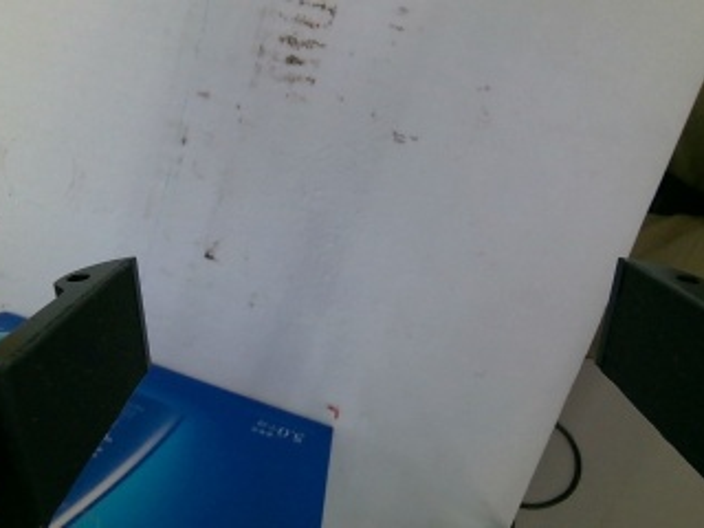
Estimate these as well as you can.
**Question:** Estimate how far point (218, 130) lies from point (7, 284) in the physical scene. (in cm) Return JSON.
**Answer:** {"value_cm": 18.7}

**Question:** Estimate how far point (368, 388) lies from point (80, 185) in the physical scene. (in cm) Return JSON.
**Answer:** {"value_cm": 23.8}

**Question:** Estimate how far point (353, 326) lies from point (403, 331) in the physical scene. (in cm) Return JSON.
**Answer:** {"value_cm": 3.4}

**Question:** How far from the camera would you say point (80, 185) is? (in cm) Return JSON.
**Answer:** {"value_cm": 31.0}

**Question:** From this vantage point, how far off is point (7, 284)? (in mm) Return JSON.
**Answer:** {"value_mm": 322}

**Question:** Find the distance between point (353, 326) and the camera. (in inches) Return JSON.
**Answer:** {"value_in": 12.7}

